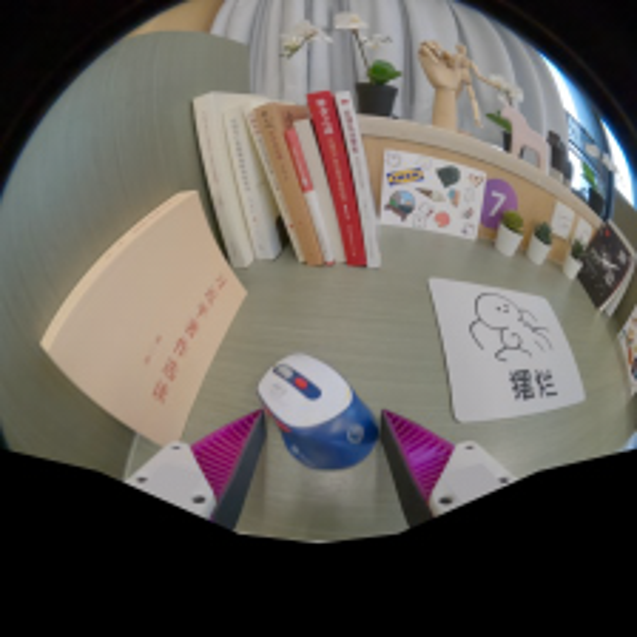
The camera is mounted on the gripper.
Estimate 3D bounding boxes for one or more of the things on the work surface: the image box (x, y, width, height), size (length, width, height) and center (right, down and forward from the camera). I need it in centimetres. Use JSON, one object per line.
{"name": "blue and white computer mouse", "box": [259, 353, 119, 116], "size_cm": [9.8, 6.2, 4.1], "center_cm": [-0.3, 7.5, 18.3]}

